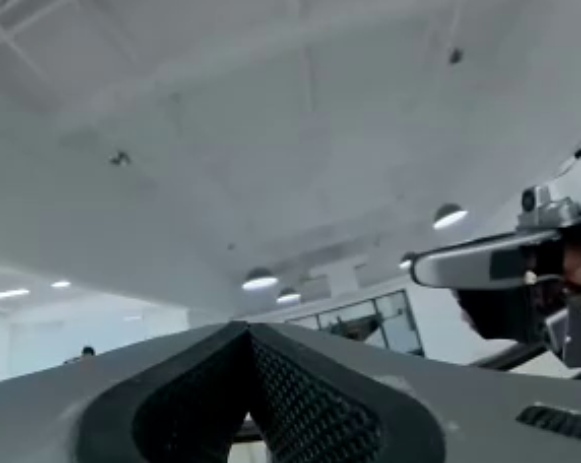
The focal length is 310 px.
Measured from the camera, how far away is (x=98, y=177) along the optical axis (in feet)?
11.52

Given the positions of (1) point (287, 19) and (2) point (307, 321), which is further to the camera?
(2) point (307, 321)

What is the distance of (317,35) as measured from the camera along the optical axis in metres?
2.52

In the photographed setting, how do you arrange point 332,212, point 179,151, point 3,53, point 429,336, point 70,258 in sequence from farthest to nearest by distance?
point 429,336
point 332,212
point 179,151
point 70,258
point 3,53

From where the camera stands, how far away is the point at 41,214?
8.483 ft

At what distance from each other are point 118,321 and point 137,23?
6.24 m

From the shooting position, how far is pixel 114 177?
12.574ft

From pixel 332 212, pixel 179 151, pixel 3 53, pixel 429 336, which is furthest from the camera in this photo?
pixel 429 336

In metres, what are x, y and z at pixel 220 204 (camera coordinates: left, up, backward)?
(1.201, 0.458, -5.177)

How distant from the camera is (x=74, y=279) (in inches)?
118.32

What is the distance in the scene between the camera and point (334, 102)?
11.849 feet

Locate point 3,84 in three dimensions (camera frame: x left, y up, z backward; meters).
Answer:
(2.684, 1.294, -1.895)

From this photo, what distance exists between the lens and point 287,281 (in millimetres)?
8446

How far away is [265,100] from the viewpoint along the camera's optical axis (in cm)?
329.2

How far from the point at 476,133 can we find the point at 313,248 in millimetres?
4689

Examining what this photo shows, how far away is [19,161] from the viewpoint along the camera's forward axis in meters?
2.29

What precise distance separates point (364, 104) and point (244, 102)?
1.61 metres

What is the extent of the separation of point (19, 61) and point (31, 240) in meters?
1.76

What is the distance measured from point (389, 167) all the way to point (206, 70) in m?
3.83

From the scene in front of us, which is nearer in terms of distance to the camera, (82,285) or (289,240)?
(82,285)

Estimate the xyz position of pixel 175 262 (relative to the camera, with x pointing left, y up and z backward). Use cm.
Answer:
(210.4, -63.2, -548.0)

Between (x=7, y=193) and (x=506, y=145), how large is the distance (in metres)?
7.67

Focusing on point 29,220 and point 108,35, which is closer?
point 108,35
